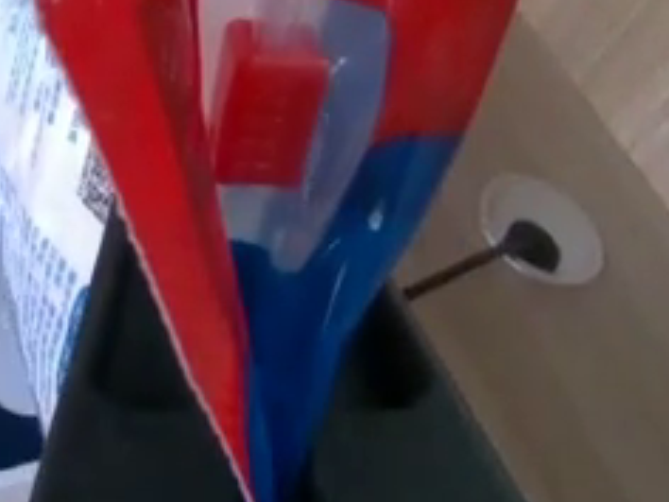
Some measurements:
1. Along the viewing direction, how far away is the spot at [548, 219] in metres? Roughly is fine. Return JSON.
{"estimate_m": 0.43}
2. Along the viewing direction, how far away is the spot at [588, 392] in metres? Roughly is fine. Return JSON.
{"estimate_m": 0.38}
3. Along the viewing direction, how far away is the spot at [41, 168] in metres? Roughly is fine. Return JSON.
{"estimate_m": 0.13}
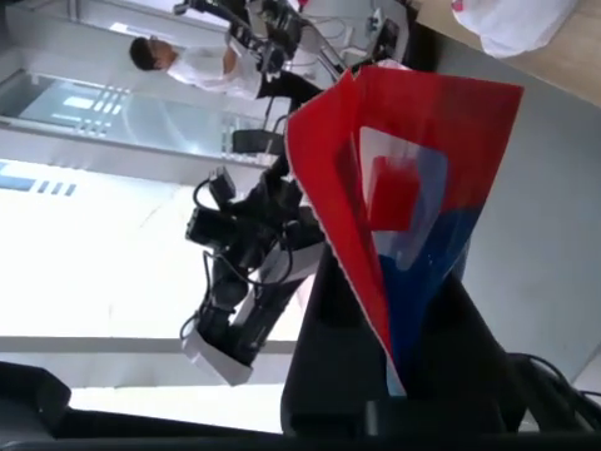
4. Along the viewing direction, how far away is the spot at [579, 133] in metres? Roughly is fine. Return JSON.
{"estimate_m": 1.25}
5. Along the viewing direction, how far away is the spot at [56, 402] in metres? Roughly is fine. Return JSON.
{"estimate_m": 0.31}
6. Along the viewing direction, how far away is the spot at [590, 321] in metres? Roughly is fine. Return JSON.
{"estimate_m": 1.14}
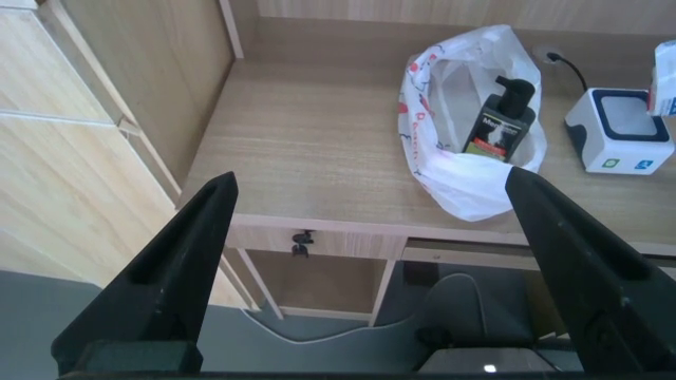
7. Along the viewing direction, how far away is the spot at [308, 144] in metres? Roughly is fine. Return JSON.
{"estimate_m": 0.53}
8. Along the viewing direction, how far away is the bag at [464, 116] in metres? Roughly is fine. Return JSON.
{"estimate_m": 0.56}
9. Along the viewing direction, how far away is the spot at [244, 150] in metres? Roughly is fine. Return JSON.
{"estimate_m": 0.52}
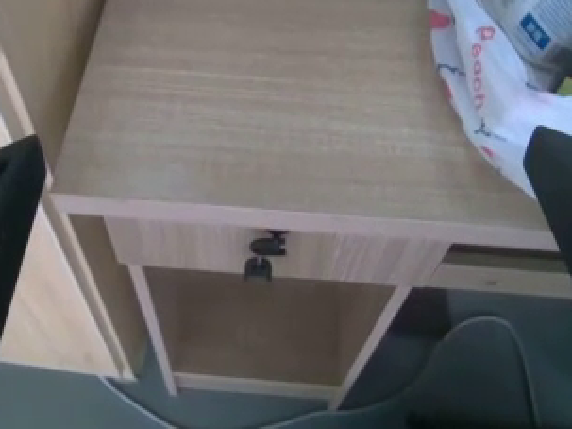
10. Along the viewing direction, how far away is the bag at [480, 93] in metres? Roughly is fine. Return JSON.
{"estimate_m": 0.46}
11. Along the viewing direction, how far away is the spot at [97, 303] in metres? Roughly is fine. Return JSON.
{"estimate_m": 0.77}
12. Along the viewing direction, how far away is the spot at [391, 377] in metres? Roughly is fine. Return JSON.
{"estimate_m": 1.14}
